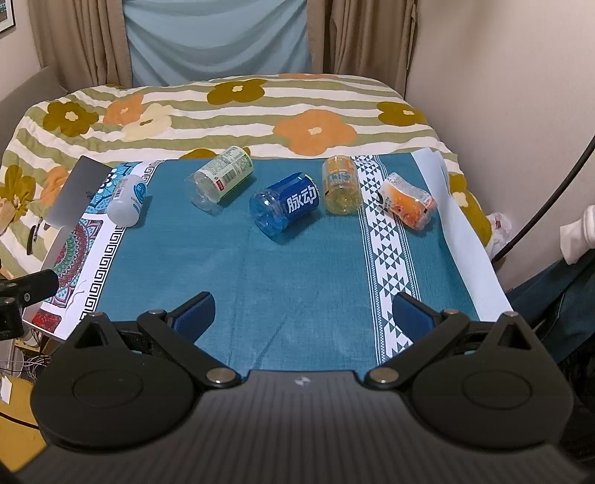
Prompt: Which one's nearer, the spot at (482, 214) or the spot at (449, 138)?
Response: The spot at (482, 214), I think.

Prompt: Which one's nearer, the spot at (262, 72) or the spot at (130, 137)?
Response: The spot at (130, 137), I think.

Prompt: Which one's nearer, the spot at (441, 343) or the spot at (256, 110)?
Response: The spot at (441, 343), I think.

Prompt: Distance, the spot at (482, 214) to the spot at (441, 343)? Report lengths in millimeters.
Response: About 695 mm.

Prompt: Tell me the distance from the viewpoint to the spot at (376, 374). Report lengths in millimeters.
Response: Its depth is about 57 mm.

